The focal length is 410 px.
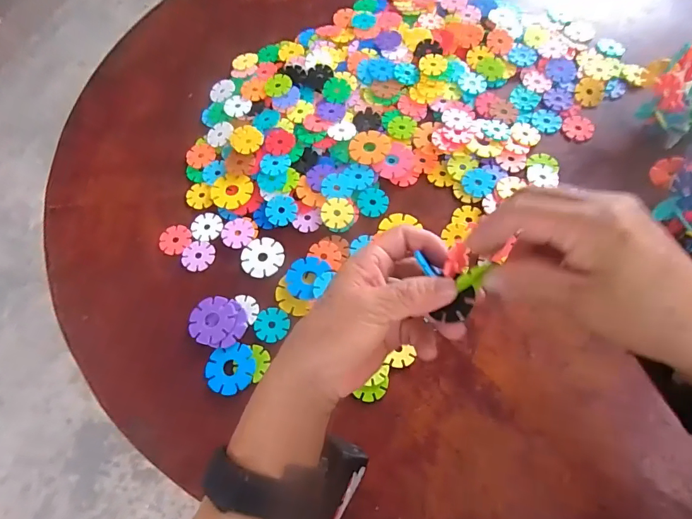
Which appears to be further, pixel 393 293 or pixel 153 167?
pixel 153 167

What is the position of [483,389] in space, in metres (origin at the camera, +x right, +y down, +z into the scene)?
(0.113, 0.108, 0.342)

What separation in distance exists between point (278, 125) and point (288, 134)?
0.017 metres

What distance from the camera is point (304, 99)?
46.7cm

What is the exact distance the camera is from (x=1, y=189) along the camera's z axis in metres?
1.097

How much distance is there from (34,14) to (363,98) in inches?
60.58

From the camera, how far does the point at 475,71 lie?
0.475 meters

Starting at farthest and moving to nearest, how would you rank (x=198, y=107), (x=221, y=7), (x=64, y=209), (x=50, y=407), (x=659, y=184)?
1. (x=50, y=407)
2. (x=221, y=7)
3. (x=198, y=107)
4. (x=64, y=209)
5. (x=659, y=184)

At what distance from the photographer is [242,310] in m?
0.373

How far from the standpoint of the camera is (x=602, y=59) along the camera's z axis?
470mm

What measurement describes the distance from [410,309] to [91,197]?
1.241ft

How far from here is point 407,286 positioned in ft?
0.805

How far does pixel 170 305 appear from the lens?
37.9 cm

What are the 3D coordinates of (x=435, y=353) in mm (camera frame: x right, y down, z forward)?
(76, 80, 353)

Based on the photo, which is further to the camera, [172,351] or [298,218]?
[298,218]

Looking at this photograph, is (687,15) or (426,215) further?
(687,15)

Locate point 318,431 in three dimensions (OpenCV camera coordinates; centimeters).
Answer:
(-1.7, 10.7, 25.6)

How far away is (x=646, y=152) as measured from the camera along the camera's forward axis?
0.431 metres

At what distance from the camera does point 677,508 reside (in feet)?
0.978

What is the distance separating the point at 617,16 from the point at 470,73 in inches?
8.65

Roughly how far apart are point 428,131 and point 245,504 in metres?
0.378

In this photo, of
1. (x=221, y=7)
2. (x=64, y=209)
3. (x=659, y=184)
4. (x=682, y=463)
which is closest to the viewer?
(x=682, y=463)

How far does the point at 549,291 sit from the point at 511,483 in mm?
179
